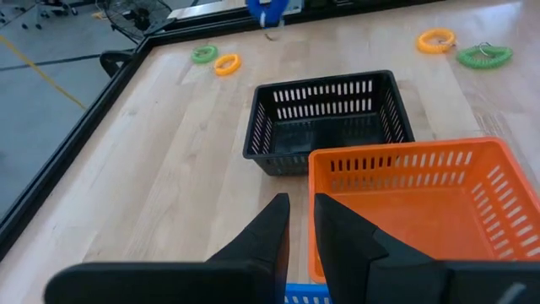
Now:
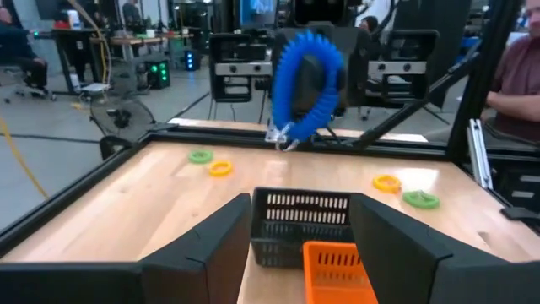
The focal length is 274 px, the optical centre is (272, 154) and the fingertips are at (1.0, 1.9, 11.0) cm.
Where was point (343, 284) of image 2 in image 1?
[365, 187]
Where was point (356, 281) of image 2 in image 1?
[379, 183]
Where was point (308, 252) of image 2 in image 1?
[314, 163]
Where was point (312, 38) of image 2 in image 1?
out of view
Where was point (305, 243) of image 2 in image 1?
[312, 153]
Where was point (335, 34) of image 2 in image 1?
out of view
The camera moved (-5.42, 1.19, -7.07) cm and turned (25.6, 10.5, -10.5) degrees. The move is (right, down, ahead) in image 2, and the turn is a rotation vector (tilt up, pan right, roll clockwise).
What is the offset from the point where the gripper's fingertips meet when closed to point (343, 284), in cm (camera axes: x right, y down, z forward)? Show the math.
Same point in image 1: (365, 187)
Lens distortion: small
Without the rotation = (365, 187) rotated by (-25.6, -10.5, 10.5) degrees = (302, 338)
Disparity in y = 338 - 284 = 54 px
Pixels from centre = 338 - 154 = 184 px
Depth = (focal length * move down - pixels from centre * move ahead) / disparity = (274 * 1.19 - 184 * (-7.07)) / 54 = (326.06 - (-1300.88)) / 54 = 1626.94 / 54 = 30.1 cm
Right of the camera ≈ 8.0 cm
Down from the camera ≈ 14.4 cm
From the fingertips = (right, down, depth) - fingertips = (8.0, 14.4, 30.1) - (1.0, 1.9, 11.0) = (7.0, 12.5, 19.1) cm
Between the fingers? no
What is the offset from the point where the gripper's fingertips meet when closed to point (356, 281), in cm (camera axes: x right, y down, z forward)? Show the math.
Same point in image 1: (379, 183)
Lens distortion: small
Without the rotation = (379, 183) rotated by (-25.6, -10.5, 10.5) degrees = (318, 335)
Disparity in y = 335 - 281 = 54 px
Pixels from centre = 335 - 154 = 181 px
Depth = (focal length * move down - pixels from centre * move ahead) / disparity = (274 * 1.19 - 181 * (-7.07)) / 54 = (326.06 - (-1279.67)) / 54 = 1605.73 / 54 = 29.7 cm
Right of the camera = (x - centre x) * depth / focal length = (356 - 272) * 29.7 / 274 = 9.1 cm
Down from the camera = (y - centre y) * depth / focal length = (281 - 154) * 29.7 / 274 = 13.8 cm
From the fingertips = (right, down, depth) - fingertips = (9.1, 13.8, 29.7) - (1.0, 1.9, 11.0) = (8.1, 11.9, 18.7) cm
Between the fingers? no
